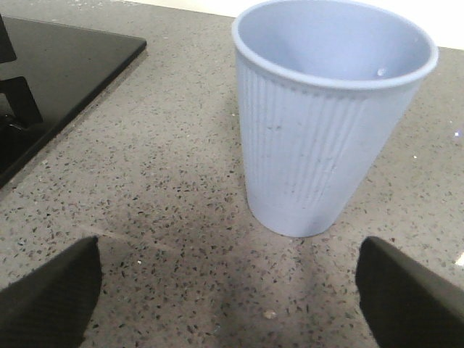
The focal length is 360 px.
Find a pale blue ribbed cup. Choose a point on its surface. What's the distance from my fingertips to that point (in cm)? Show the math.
Where the fingertips would meet: at (238, 263), depth ≈ 11.7 cm
Pale blue ribbed cup: at (330, 70), depth ≈ 18.4 cm
Forward = object depth − fingertip depth = 18.4 − 11.7 = 6.7 cm
Right of the fingertips ≈ 4.9 cm
Down from the fingertips ≈ -8.1 cm
Total distance = √(forward² + right² + down²) = √(6.7² + 4.9² + (-8.1)²) = 11.6 cm
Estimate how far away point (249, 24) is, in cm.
16.6
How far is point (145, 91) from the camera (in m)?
0.303
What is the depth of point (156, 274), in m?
0.183
